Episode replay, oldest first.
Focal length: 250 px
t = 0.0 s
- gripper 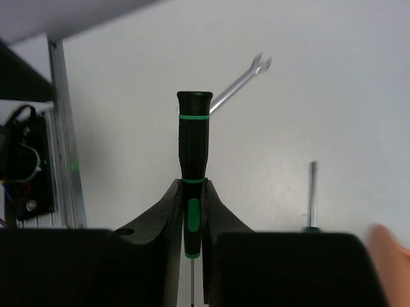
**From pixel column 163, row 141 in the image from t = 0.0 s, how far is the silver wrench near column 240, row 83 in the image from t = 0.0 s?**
Measured point to point, pixel column 163, row 141 in the image from t = 0.0 s and the silver wrench near column 240, row 83 in the image from t = 0.0 s are 17.9 cm apart.

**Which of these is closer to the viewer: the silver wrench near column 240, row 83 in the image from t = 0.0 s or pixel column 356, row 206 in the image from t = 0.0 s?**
Of the silver wrench near column 240, row 83 in the image from t = 0.0 s and pixel column 356, row 206 in the image from t = 0.0 s, nearest the camera position is pixel column 356, row 206 in the image from t = 0.0 s.

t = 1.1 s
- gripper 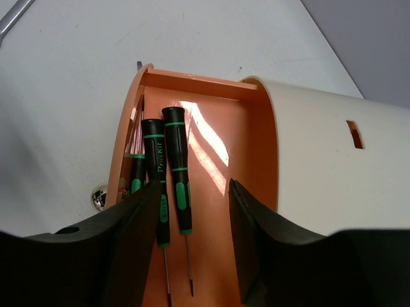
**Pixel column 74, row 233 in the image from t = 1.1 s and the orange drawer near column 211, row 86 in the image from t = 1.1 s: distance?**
distance from pixel column 74, row 233 in the image from t = 1.1 s to the orange drawer near column 211, row 86 in the image from t = 1.1 s is roughly 15.0 cm

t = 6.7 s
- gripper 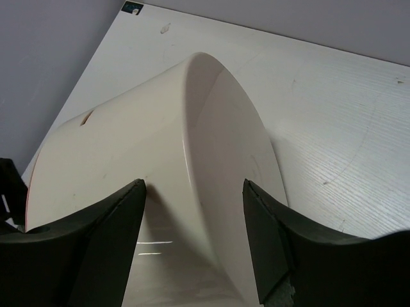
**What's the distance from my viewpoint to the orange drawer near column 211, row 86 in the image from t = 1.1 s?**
The camera is separated from the orange drawer near column 211, row 86 in the image from t = 1.1 s by 19.3 cm.

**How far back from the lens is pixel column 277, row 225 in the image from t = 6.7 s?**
In camera coordinates, pixel column 277, row 225 in the image from t = 6.7 s has a depth of 8.4 cm.

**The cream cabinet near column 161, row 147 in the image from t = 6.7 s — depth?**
Looking through the camera, the cream cabinet near column 161, row 147 in the image from t = 6.7 s is about 14.3 cm away.

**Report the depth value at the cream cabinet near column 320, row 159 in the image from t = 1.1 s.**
In camera coordinates, the cream cabinet near column 320, row 159 in the image from t = 1.1 s has a depth of 14.5 cm.

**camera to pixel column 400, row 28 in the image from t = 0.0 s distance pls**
Relative to the camera, pixel column 400, row 28 in the image from t = 0.0 s sits at a depth of 44.4 cm.

